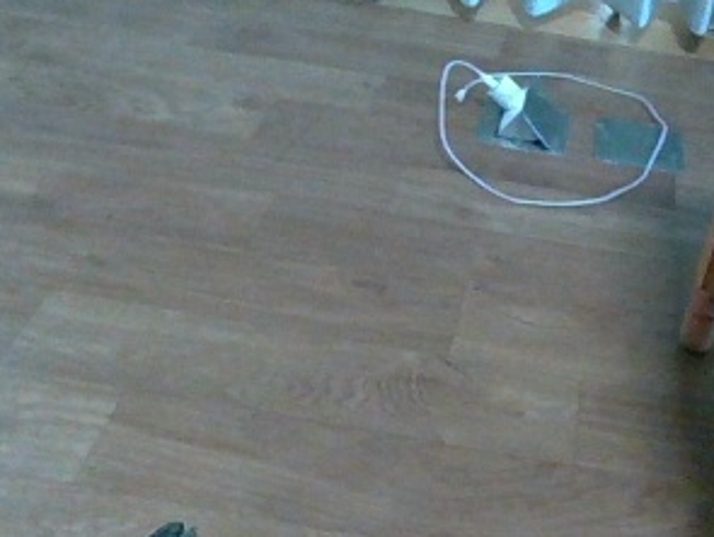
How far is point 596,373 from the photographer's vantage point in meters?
0.974

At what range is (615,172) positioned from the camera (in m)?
1.292

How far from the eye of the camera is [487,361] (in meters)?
0.986

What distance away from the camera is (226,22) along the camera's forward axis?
1.606 metres

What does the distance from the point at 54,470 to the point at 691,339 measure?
0.637 m

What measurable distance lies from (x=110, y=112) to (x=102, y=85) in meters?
0.080

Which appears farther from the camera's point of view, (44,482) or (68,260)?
(68,260)

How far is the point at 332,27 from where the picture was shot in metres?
1.611

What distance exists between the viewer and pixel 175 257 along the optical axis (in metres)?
1.117

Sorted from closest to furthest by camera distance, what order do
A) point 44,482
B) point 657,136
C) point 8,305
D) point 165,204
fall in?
point 44,482 → point 8,305 → point 165,204 → point 657,136

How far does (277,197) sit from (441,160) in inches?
9.07

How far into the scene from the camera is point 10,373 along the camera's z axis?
3.176 feet

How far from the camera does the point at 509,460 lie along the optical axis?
878mm

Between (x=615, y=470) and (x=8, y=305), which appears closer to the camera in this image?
(x=615, y=470)

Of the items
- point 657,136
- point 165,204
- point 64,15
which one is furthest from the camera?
point 64,15

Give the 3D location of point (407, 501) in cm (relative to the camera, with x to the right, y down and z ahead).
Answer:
(4.5, 20.6, 83.9)

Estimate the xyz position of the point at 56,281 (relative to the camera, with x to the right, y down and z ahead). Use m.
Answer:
(-0.312, 0.017, 1.079)

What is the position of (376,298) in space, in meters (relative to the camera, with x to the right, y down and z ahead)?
(0.023, 0.034, 1.066)

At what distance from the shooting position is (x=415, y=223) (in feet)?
3.862

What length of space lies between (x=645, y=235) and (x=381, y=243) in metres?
0.328

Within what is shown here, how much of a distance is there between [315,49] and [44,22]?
0.405 metres

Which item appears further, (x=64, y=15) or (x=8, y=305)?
(x=64, y=15)

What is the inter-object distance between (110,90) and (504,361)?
72.9 centimetres
